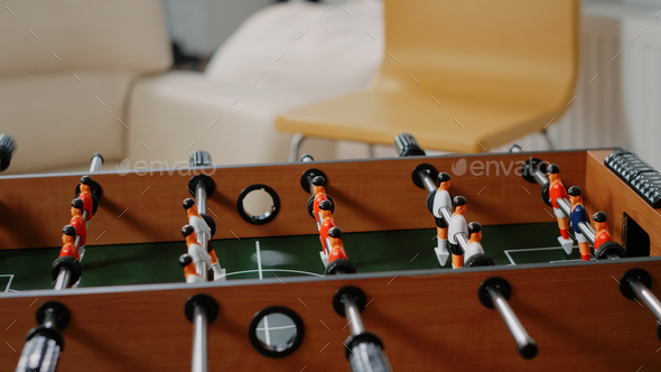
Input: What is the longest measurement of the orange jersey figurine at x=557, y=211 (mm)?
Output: 73 mm
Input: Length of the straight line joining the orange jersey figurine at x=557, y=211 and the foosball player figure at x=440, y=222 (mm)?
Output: 95 mm
